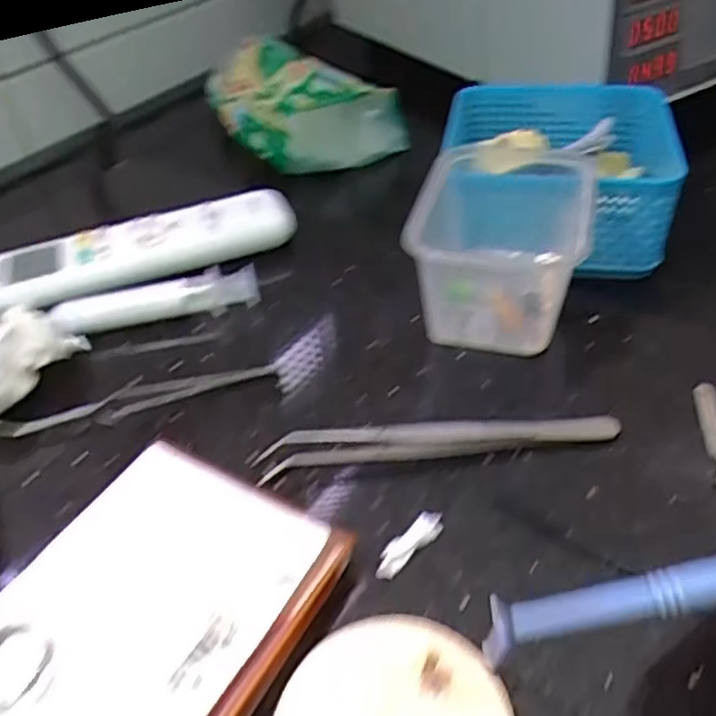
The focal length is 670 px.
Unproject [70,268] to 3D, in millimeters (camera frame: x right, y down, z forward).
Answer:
(-158, -49, 368)

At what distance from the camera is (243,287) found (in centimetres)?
36.0

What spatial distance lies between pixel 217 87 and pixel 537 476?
512mm

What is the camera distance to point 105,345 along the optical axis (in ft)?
1.160

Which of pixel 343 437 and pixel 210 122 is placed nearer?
pixel 343 437

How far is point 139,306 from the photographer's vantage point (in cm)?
35.1

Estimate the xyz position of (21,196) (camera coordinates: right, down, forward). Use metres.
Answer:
(-0.325, -0.157, 0.649)

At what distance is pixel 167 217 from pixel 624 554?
12.17 inches

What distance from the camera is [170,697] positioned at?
19.5 cm

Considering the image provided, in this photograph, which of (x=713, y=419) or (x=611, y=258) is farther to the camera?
(x=611, y=258)

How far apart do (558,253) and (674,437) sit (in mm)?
127

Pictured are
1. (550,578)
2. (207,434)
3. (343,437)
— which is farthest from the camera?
(207,434)

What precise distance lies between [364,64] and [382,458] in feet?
1.914

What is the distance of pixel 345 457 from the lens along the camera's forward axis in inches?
10.83

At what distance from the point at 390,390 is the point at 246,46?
18.26 inches

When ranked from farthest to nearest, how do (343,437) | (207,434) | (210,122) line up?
1. (210,122)
2. (207,434)
3. (343,437)

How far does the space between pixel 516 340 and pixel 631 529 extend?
106 mm

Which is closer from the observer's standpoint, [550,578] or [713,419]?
[550,578]

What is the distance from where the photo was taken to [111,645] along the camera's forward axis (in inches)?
8.17

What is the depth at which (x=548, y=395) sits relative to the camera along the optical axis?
299 millimetres

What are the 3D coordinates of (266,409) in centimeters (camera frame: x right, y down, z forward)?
(-4.2, 2.4, 30.6)

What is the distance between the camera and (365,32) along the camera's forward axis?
69.2 centimetres

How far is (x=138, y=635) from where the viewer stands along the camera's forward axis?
8.24 inches
